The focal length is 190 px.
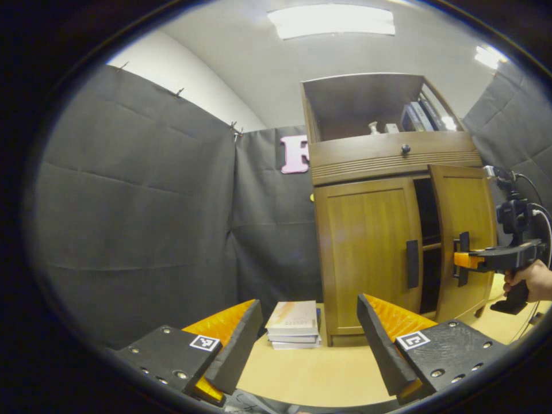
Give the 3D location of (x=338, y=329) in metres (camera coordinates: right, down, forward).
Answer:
(0.169, 0.417, 0.412)

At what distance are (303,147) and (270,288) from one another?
114.9 cm

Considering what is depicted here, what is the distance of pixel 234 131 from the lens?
149.3cm

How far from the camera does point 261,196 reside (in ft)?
4.028

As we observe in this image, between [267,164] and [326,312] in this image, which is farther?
[267,164]

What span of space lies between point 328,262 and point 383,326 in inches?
15.45

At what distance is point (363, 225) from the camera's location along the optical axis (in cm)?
43.5

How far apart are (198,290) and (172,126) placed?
3.488ft

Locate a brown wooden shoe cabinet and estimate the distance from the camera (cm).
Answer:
[394,155], 42.9 cm

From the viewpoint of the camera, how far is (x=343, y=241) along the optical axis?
44.9 centimetres

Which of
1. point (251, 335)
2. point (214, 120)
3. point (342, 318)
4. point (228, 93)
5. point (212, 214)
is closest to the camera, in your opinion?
point (251, 335)

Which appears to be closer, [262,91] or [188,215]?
[188,215]

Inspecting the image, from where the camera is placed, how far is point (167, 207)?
822 mm

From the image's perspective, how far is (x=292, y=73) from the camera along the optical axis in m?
1.893

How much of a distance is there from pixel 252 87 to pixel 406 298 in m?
3.034

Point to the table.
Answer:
(307, 374)

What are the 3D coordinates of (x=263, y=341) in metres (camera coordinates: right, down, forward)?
(-0.078, 0.571, 0.522)

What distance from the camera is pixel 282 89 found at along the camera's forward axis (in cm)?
223.5

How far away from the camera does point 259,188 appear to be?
4.105ft
